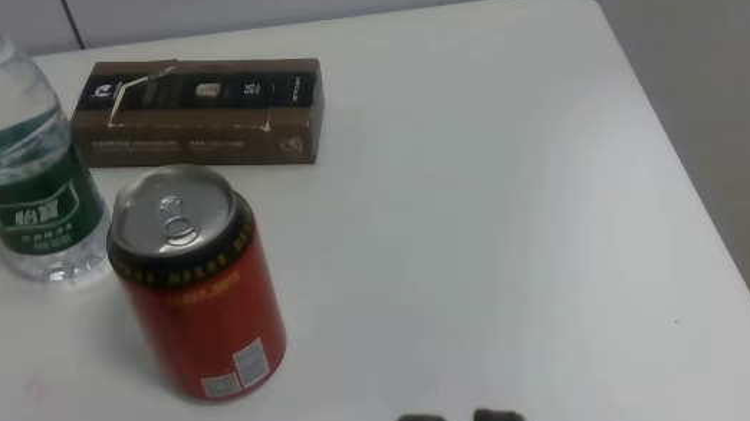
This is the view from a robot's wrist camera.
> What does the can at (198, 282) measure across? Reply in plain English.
Around 61 mm across.
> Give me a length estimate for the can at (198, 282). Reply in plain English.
Roughly 120 mm at its longest.
